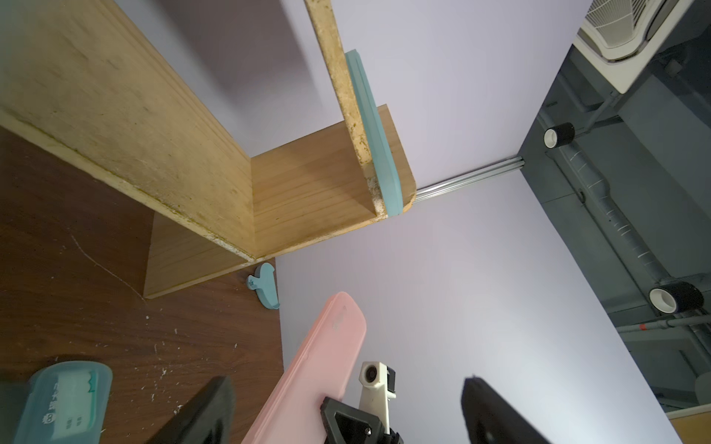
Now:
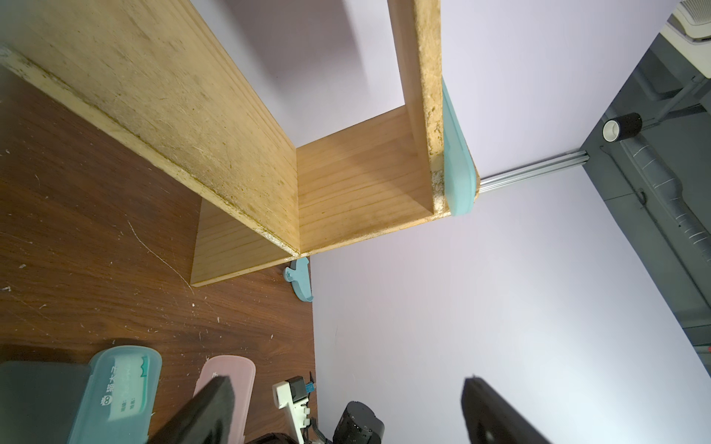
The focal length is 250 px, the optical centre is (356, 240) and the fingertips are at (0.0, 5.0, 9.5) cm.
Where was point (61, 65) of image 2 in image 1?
out of view
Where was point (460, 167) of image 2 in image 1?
[386, 173]
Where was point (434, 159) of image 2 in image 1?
[365, 167]
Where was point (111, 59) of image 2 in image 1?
[46, 79]
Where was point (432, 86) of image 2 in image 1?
[349, 106]
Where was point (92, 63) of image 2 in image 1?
[26, 83]
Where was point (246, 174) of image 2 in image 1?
[195, 184]
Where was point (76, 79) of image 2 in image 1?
[9, 99]
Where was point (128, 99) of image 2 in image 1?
[64, 116]
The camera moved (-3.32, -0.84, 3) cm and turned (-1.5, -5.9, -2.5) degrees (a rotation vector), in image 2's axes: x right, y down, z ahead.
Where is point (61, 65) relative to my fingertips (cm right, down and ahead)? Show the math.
Match in image 1: out of view, so can't triangulate
Depth ≈ 14.8 cm
Right of the camera ≈ -17.4 cm
Down from the camera ≈ -9.8 cm
Offset = (right, down, depth) − fingertips = (-17.4, -9.8, 14.8) − (0.0, 5.0, 9.5) = (-17.4, -14.8, 5.3) cm
Is that point where the fingertips would close? no
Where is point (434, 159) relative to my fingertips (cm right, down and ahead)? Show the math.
Match in image 1: (365, 167)
Lens distortion: small
Without the rotation = (365, 167) rotated by (1.5, 5.9, 2.5) degrees = (395, 160)
Shift in x = 395 − 434 = -39 px
Pixels from centre = 395 − 356 = 39 px
Depth = (focal length × move right − pixels from centre × move ahead) ÷ shift = (250 × (-3.32) − 39 × 3) ÷ (-39) = (-830 − 117) ÷ (-39) = -947 ÷ (-39) = 24.3 cm
Right of the camera ≈ 7.6 cm
Down from the camera ≈ -7.4 cm
Offset = (right, down, depth) − fingertips = (7.6, -7.4, 24.3) − (0.0, 5.0, 9.5) = (7.6, -12.4, 14.8) cm
Is that point where the fingertips would close? no
